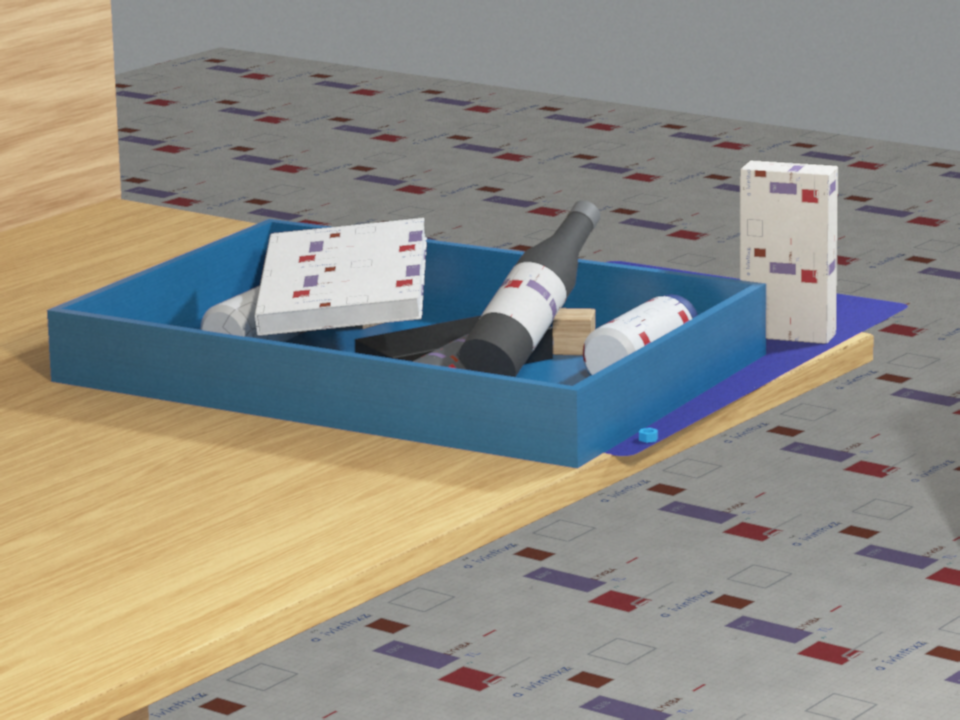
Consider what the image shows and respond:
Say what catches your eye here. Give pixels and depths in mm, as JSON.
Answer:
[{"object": "cube", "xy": [572, 330], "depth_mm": 3356}, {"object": "bottle", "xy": [529, 298], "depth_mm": 3200}]

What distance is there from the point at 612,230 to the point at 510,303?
4341 mm

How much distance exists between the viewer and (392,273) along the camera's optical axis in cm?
334.5

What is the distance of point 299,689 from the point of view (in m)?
4.976

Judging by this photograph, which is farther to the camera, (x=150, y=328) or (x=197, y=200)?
(x=197, y=200)

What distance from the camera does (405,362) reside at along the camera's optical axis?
310.6cm

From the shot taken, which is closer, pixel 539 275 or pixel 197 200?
pixel 539 275

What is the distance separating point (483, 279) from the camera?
11.481 ft

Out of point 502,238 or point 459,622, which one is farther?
point 502,238

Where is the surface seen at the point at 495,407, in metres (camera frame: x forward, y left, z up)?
(3.061, -0.014, -0.044)

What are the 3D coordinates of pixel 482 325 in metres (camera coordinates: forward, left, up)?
(3.178, -0.002, 0.033)

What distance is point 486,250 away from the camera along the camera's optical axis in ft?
11.443

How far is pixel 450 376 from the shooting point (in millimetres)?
3077

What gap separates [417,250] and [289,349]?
285mm

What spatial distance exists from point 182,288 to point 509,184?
4.495 m

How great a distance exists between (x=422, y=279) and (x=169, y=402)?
30.4 cm

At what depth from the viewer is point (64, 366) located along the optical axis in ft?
10.859

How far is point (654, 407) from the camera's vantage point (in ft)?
10.352
